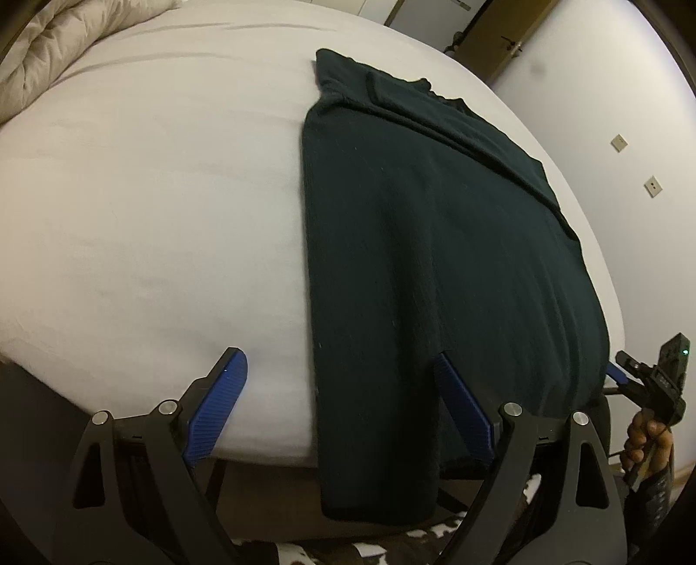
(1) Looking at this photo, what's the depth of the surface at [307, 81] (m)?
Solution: 0.281 m
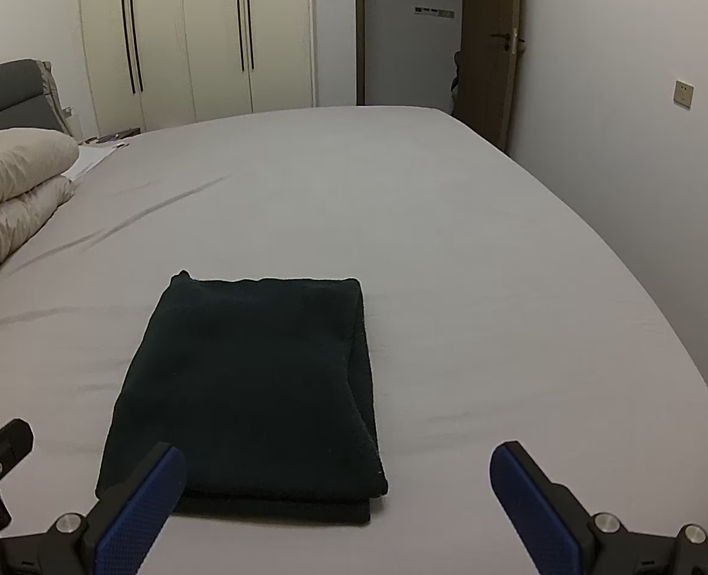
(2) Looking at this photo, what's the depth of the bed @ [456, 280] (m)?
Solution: 0.485 m
